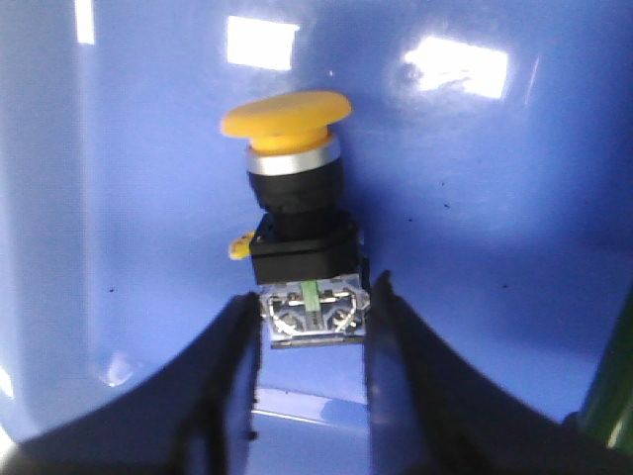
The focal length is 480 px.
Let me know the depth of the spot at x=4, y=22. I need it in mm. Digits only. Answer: 141
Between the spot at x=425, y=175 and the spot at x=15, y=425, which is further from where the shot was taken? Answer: spot at x=15, y=425
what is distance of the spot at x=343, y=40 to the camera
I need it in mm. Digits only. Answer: 150
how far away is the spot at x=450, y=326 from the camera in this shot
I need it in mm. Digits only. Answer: 179
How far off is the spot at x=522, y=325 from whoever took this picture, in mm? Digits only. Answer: 174
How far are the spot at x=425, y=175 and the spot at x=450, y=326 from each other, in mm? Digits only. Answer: 58
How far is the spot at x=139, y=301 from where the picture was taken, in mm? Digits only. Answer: 191
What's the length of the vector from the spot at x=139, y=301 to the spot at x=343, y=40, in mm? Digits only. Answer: 124
